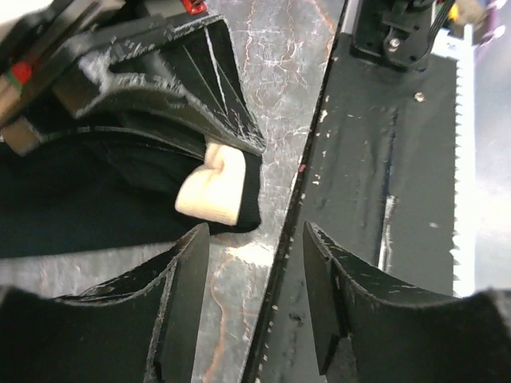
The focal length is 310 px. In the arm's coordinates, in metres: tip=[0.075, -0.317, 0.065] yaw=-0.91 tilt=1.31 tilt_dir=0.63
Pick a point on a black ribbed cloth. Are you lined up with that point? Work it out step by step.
Black ribbed cloth: pixel (75, 195)
Where the gripper would land if it went straight down: (247, 258)
Error right in the image: about -0.109 m
Error up in the image: about 0.035 m
Image right, in the arm's axes = (cos(yaw), sin(yaw)) = (cos(-0.91), sin(-0.91)) = (0.614, -0.790)
Image up, in the arm's axes = (-sin(yaw), cos(yaw)) = (0.790, 0.614)
Move = error right * image right + error up * image up = -0.109 * (0.614, -0.790) + 0.035 * (0.790, 0.614) = (-0.039, 0.108) m
New position = tip + move = (0.075, -0.317) + (-0.039, 0.108) = (0.036, -0.209) m
Distance to move = sqrt((-0.039)^2 + 0.108^2) = 0.115 m
Lined up (within 0.02 m)? 0.115 >= 0.02, so no
